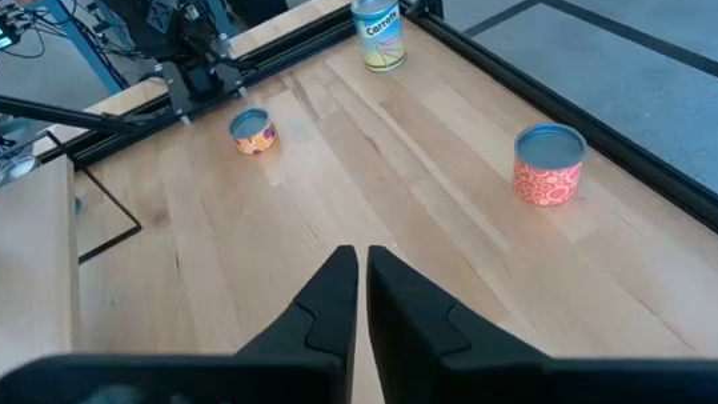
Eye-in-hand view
**Question:** Suppose both were swapped for identical balls at the same spots. Which ball would appear tinier, the orange can @ column 548, row 166 or the yellow-labelled can @ column 378, row 28?
**Answer:** The yellow-labelled can

**Question:** If a scanner swept across the photo starting from its left edge, which would it reach first, the small can @ column 251, row 131 or the orange can @ column 548, row 166?
**Answer:** The small can

**Question:** Suppose the frame were flipped horizontally; would the orange can @ column 548, row 166 then be rightward of the yellow-labelled can @ column 378, row 28?
**Answer:** No

**Question:** Cropping away the upper part of the picture bit by bit, which of the yellow-labelled can @ column 378, row 28 or the orange can @ column 548, row 166 is the last to remain?
**Answer:** The orange can

**Question:** If you pan a magnifier upward starting at the photo's bottom edge, which of the yellow-labelled can @ column 378, row 28 or the small can @ column 251, row 131 does it pass over first?
**Answer:** The small can

**Question:** Would a depth camera at this viewpoint give the orange can @ column 548, row 166 a greater depth reading than the small can @ column 251, row 131?
**Answer:** No

